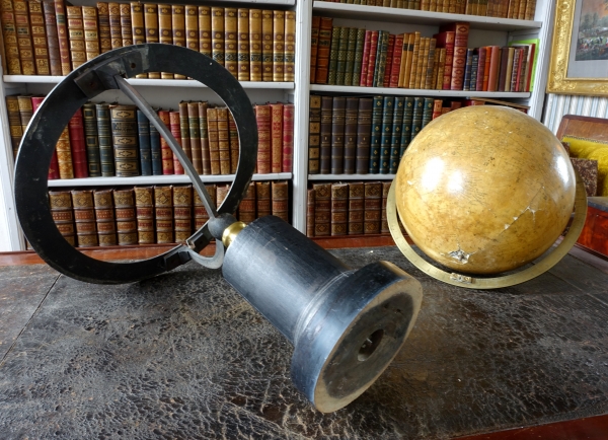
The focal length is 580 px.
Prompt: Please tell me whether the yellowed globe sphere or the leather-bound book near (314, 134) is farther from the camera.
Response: The leather-bound book

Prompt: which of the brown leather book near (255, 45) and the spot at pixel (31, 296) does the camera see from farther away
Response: The brown leather book near (255, 45)

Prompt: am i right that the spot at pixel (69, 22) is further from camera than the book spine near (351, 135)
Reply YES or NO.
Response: NO

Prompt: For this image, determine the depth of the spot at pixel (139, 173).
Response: 1.57 m

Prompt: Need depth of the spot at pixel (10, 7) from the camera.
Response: 1.41 m

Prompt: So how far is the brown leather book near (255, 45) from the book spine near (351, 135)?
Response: 0.37 m

